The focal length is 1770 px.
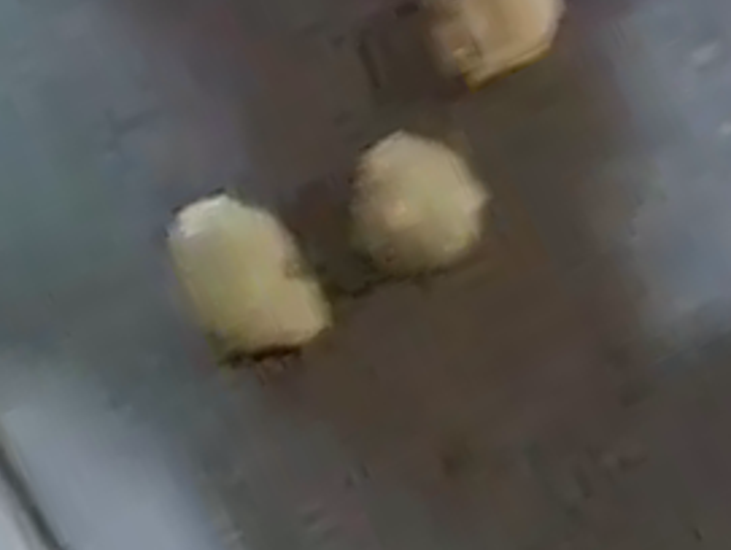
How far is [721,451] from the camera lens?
0.564m

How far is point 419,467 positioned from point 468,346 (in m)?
0.042

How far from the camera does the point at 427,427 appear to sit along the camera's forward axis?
57.2 cm

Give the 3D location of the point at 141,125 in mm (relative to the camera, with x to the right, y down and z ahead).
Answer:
(-75, -51, 604)

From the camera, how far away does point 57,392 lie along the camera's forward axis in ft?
1.877

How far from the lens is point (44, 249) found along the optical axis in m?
0.592

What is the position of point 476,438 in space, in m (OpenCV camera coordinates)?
(0.036, 0.053, 0.572)

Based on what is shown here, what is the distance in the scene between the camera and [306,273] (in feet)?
1.864

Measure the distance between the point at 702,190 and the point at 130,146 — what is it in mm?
192

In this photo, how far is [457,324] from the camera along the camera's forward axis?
0.575 metres

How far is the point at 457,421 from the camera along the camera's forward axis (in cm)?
57.3

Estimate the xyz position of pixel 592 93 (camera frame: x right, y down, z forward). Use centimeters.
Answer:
(7.5, -6.0, 58.0)

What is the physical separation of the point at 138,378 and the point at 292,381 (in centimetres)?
4.9

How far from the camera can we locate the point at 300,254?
1.862 ft

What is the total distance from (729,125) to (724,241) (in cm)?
3.9

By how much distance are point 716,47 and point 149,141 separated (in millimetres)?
193

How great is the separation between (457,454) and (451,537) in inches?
1.05

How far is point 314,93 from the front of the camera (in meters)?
0.588
